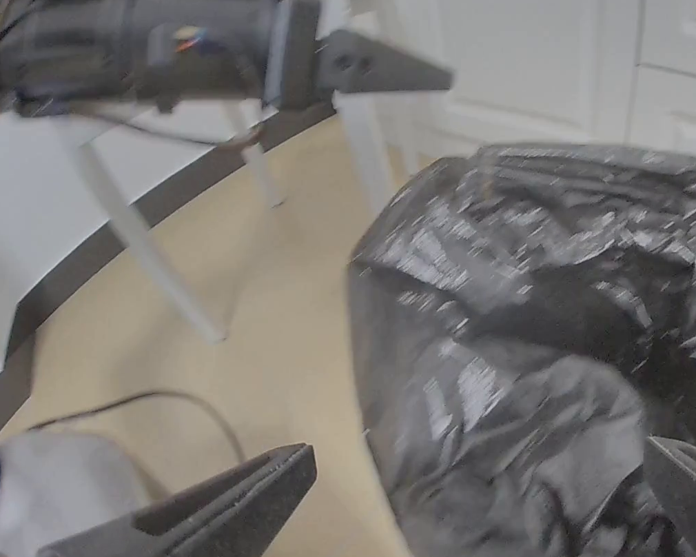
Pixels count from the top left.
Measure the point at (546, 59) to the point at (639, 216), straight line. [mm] 373 mm
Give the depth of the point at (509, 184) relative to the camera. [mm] 184 mm
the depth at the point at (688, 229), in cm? 14.0 cm
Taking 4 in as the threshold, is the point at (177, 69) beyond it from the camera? yes
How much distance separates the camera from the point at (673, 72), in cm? 25.3 cm
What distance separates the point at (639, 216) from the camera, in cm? 15.6 cm
